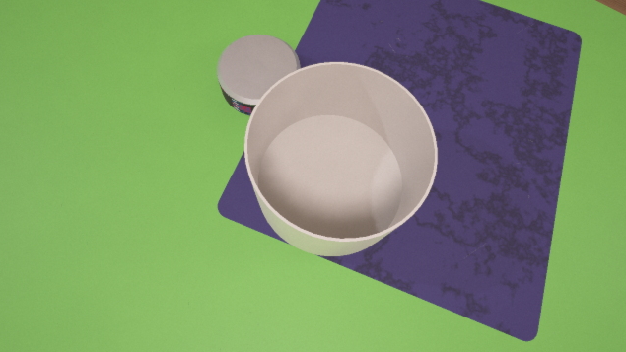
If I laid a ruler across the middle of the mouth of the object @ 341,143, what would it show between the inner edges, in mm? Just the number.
145
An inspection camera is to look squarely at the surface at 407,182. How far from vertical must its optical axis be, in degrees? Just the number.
89
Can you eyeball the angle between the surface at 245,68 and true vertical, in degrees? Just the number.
90
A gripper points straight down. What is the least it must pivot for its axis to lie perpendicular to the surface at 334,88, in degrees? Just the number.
89
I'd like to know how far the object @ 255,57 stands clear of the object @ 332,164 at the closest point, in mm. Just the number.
16
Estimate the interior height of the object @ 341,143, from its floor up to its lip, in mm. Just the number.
92
